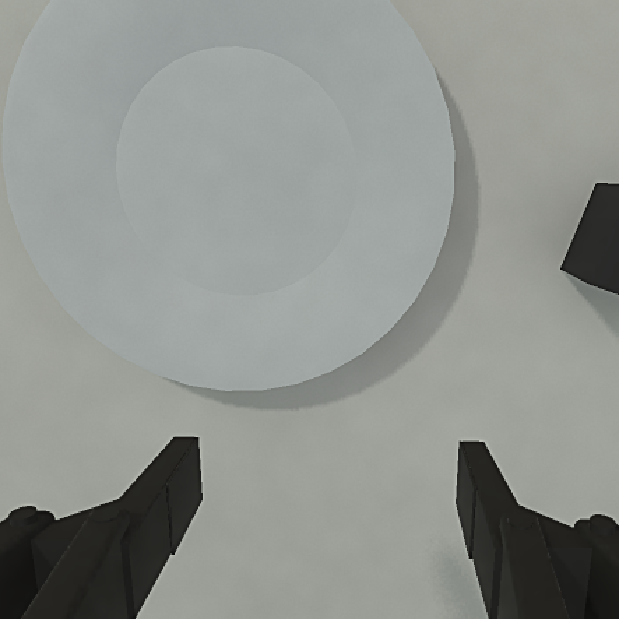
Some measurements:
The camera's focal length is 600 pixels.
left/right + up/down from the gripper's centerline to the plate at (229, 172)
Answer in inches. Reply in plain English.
It needs 1.8 inches to the left and 2.8 inches up.

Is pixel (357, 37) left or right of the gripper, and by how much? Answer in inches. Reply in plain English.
About 0.2 inches to the right.

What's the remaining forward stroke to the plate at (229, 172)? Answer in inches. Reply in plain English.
Close to 4.4 inches.

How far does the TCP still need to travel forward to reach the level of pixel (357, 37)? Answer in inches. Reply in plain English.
Roughly 4.0 inches ahead of the tips.

